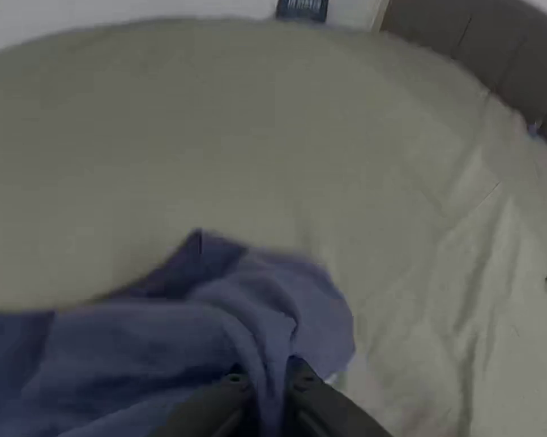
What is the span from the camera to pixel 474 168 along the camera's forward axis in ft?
1.217

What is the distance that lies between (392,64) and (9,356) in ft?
2.259

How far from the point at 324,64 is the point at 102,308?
483 millimetres

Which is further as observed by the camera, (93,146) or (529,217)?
(529,217)

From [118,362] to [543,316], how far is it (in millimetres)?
376

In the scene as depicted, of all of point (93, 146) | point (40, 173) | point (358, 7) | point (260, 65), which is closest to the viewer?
point (40, 173)

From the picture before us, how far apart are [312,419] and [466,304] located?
23.0 centimetres

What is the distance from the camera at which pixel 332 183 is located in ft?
0.978

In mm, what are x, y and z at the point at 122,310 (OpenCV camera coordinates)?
(-80, 48, 154)

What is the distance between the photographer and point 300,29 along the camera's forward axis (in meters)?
0.602

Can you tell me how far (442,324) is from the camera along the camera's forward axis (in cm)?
22.3

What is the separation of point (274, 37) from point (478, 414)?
622 mm

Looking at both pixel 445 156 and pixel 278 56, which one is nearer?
pixel 445 156

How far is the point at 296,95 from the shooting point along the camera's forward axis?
396 millimetres

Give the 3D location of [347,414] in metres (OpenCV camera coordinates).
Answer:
(0.019, 0.051, 0.071)

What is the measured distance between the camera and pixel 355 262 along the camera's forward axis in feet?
0.804

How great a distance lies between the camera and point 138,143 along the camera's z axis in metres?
0.287

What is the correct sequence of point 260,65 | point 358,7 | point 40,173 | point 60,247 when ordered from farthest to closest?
point 358,7
point 260,65
point 40,173
point 60,247

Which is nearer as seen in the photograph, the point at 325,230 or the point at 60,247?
the point at 60,247

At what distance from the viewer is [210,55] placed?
0.446 metres

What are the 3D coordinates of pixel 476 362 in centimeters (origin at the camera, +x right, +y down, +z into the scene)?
(16.2, 11.4, 20.6)

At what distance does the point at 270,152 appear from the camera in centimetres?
31.0

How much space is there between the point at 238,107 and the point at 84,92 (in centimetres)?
19.5
